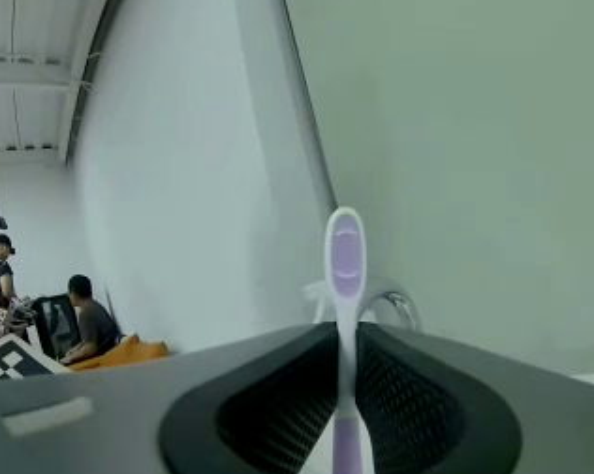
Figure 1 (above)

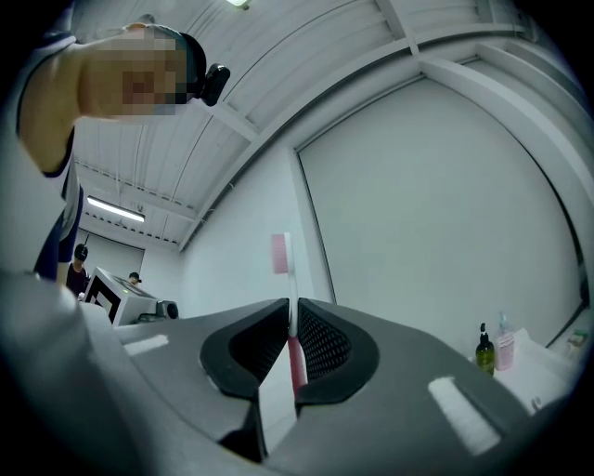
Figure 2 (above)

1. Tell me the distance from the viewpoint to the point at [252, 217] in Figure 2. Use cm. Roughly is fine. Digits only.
120
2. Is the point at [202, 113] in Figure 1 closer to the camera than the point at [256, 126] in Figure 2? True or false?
True.
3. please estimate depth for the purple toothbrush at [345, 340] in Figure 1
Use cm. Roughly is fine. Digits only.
11
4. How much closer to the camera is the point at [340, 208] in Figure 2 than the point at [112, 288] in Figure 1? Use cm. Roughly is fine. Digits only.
116
